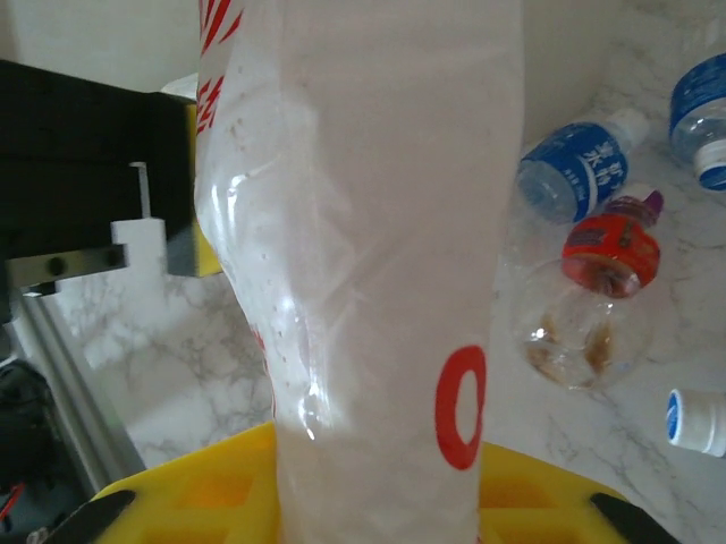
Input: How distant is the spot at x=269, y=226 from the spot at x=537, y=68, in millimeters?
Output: 349
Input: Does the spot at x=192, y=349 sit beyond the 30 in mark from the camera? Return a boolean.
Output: False
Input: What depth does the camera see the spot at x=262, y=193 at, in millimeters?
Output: 60
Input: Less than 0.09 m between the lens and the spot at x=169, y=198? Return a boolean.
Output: False
